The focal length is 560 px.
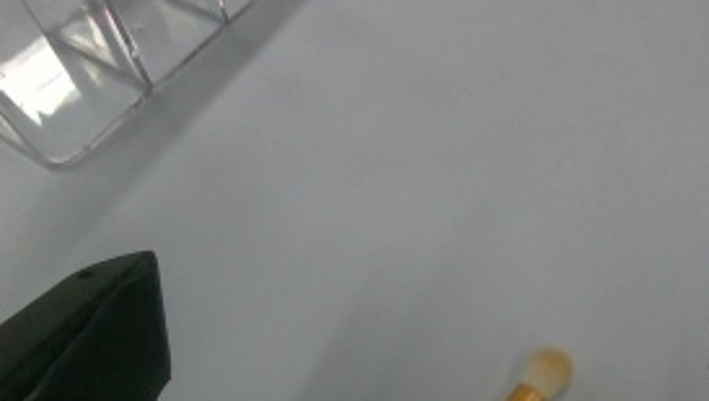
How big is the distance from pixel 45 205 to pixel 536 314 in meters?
0.156

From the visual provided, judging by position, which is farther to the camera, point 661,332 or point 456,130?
point 456,130

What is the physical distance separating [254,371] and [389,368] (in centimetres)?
3.7

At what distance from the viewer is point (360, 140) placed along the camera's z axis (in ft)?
0.634

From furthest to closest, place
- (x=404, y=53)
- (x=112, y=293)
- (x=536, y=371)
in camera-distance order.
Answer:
1. (x=404, y=53)
2. (x=536, y=371)
3. (x=112, y=293)

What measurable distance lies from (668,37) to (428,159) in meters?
0.114

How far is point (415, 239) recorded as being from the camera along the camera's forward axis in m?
0.172

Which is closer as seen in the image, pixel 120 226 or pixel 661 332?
pixel 661 332

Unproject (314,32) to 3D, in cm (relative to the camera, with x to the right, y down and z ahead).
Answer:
(-1.5, -6.5, 22.3)

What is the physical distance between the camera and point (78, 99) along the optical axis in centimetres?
18.2

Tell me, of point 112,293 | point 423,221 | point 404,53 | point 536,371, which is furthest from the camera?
point 404,53

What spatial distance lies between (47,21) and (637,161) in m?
0.184

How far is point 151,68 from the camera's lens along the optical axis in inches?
7.90

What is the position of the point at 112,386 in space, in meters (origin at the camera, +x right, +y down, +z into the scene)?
(-0.032, 0.024, 0.074)

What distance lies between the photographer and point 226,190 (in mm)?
184

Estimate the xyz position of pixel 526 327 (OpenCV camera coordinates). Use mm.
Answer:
(49, 36, 155)

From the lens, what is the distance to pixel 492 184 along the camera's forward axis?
0.182 m

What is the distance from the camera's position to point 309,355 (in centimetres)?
15.3

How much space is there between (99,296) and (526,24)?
7.77 inches

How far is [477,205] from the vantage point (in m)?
0.178

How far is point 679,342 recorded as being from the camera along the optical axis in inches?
5.95

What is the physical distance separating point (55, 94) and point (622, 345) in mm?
181
